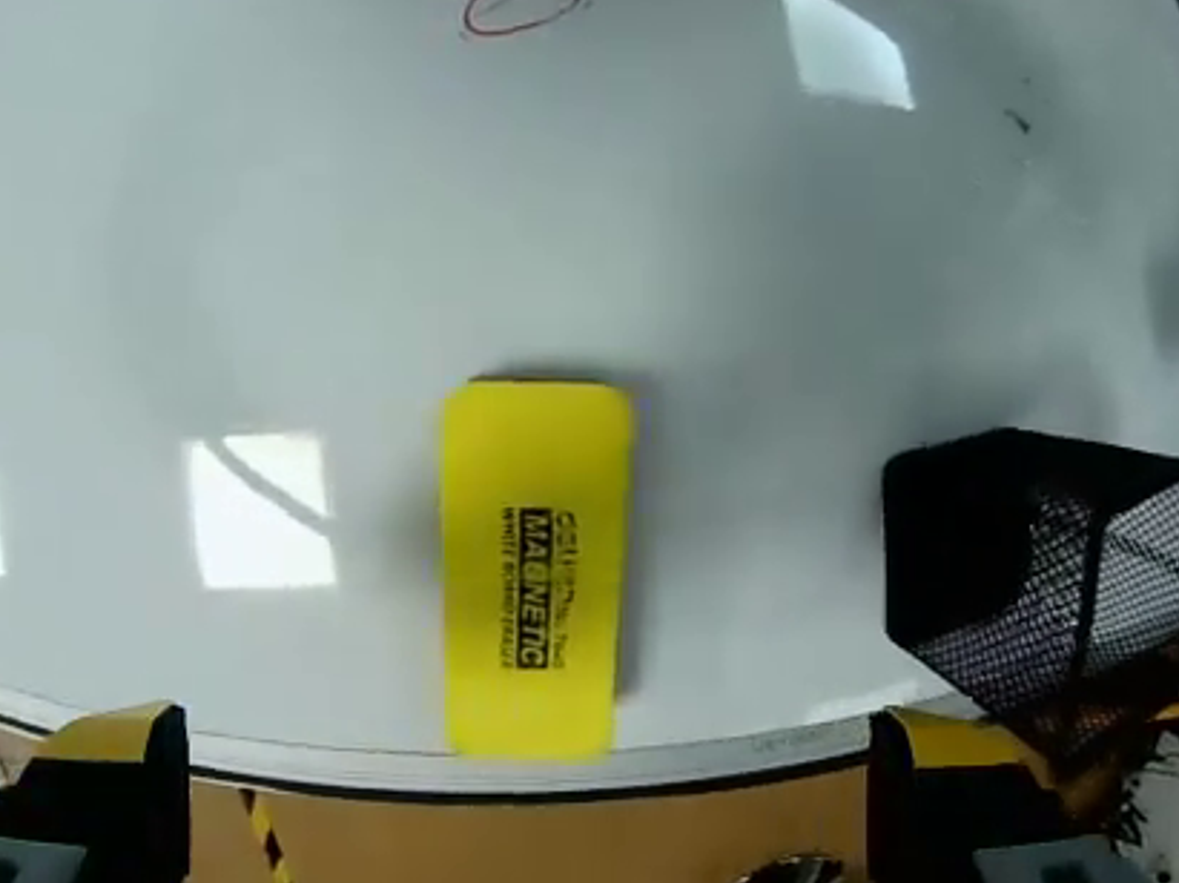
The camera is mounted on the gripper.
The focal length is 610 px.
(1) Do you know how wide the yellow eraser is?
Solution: 1.8 in
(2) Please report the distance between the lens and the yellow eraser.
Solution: 6.0 in
